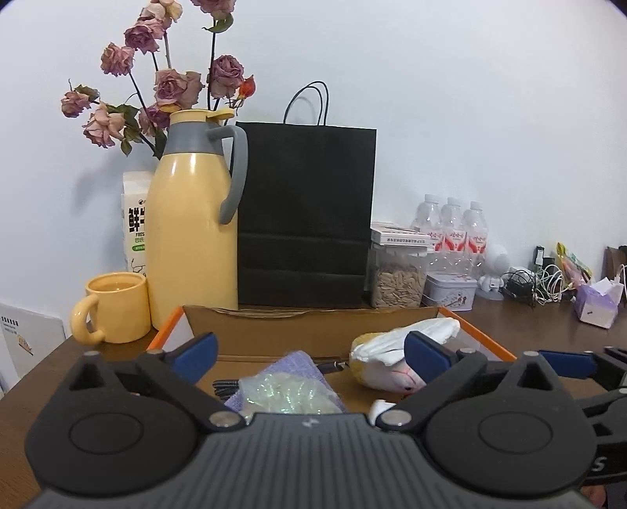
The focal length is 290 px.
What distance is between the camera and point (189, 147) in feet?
1.125

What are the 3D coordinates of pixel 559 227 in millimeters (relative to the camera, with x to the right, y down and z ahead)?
(770, -105, 665)

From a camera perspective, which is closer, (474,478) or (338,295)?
(474,478)

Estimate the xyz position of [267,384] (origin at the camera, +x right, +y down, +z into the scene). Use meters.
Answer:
(-0.023, 0.065, 0.143)

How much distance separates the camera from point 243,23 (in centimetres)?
49.6

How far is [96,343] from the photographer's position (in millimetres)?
300

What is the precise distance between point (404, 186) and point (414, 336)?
0.548m

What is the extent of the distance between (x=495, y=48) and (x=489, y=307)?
714mm

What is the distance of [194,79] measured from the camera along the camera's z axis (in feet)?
1.164

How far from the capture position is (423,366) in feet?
0.378

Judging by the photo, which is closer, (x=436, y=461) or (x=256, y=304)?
(x=436, y=461)

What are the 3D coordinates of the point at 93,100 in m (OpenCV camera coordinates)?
(-0.421, -0.311, 0.382)

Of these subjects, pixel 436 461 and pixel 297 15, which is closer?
pixel 436 461

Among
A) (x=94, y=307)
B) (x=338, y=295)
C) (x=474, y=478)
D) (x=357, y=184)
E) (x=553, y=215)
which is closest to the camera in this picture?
(x=474, y=478)

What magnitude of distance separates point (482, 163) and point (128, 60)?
801mm

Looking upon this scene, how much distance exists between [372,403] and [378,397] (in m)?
0.015

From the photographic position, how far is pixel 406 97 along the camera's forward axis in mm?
565

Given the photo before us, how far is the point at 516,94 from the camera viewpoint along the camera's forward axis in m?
0.568

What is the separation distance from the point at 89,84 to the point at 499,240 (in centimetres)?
115.9

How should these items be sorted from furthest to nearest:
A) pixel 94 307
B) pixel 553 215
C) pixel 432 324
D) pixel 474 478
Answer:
pixel 553 215 → pixel 94 307 → pixel 432 324 → pixel 474 478

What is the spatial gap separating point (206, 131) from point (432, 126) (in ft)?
1.647

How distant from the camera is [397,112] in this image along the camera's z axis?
57.3 centimetres

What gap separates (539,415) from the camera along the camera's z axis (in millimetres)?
47
